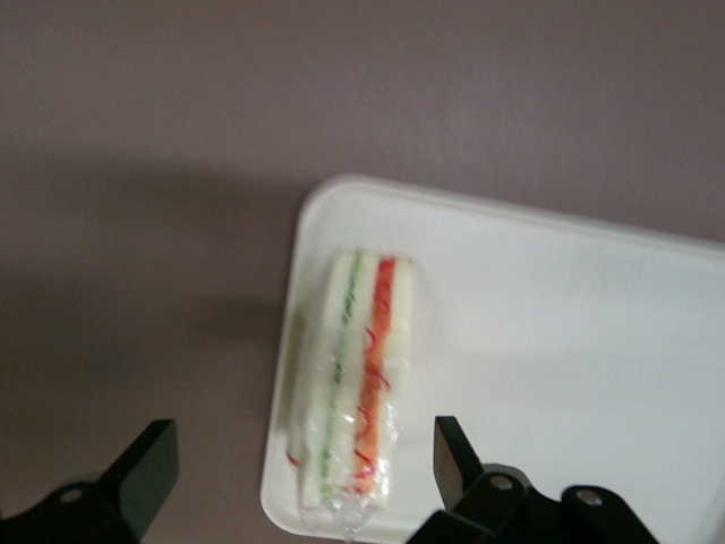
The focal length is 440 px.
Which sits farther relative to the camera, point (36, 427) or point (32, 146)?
point (36, 427)

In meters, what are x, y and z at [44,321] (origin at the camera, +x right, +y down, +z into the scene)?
(-0.213, 0.029, 0.290)

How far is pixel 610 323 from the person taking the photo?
0.306 m

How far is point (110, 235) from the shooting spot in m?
0.278

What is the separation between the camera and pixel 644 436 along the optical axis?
13.04 inches

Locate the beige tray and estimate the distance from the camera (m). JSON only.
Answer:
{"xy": [565, 329], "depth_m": 0.306}

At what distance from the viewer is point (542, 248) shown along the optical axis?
290 millimetres

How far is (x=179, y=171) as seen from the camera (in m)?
0.269

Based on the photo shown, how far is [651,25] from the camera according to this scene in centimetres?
26.0

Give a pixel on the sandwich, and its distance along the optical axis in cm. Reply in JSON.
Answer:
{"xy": [357, 375], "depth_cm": 23.2}

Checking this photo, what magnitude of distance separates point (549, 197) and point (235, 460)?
0.287m

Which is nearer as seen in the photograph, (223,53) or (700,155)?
(223,53)

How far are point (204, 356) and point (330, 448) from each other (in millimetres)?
124

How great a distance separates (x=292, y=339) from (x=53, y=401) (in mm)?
175

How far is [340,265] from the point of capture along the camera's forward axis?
27.5 centimetres

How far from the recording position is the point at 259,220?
0.279m

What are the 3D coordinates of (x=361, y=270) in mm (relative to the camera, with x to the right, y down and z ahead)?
(-2, -5, 270)

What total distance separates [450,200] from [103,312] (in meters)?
0.239

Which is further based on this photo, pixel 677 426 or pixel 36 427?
pixel 677 426
